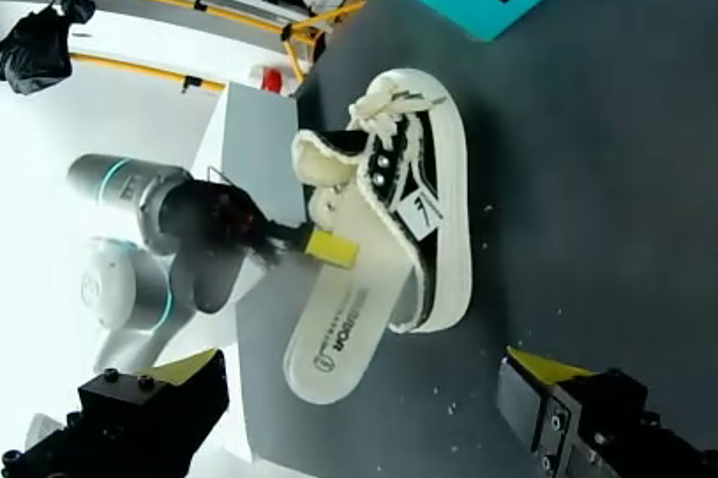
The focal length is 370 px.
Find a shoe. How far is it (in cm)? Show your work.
Pixel: (401, 150)
Edge pixels: (349, 112), (470, 283)
Size in pixels = sqrt((470 - 349)^2 + (283 - 112)^2) = 209 px
True size: about 18.5 cm
Depth = focal length * true size / size in pixels = 370 * 18.5 / 209 = 32.8 cm
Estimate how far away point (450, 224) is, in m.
0.296
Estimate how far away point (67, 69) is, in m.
1.066
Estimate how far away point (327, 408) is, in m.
0.458
